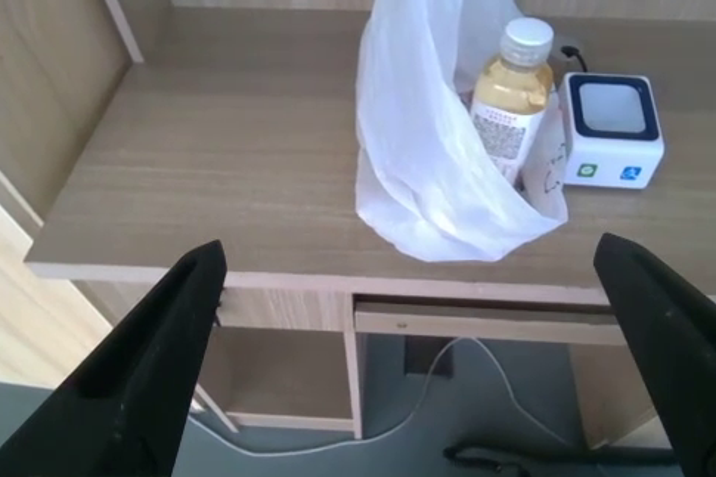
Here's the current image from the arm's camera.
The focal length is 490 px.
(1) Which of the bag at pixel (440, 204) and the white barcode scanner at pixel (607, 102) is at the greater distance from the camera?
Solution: the white barcode scanner
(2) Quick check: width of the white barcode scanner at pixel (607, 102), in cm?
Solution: 9.3 cm
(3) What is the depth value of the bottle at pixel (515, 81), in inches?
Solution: 15.0 in
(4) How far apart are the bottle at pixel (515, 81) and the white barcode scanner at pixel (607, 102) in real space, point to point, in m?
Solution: 0.170 m
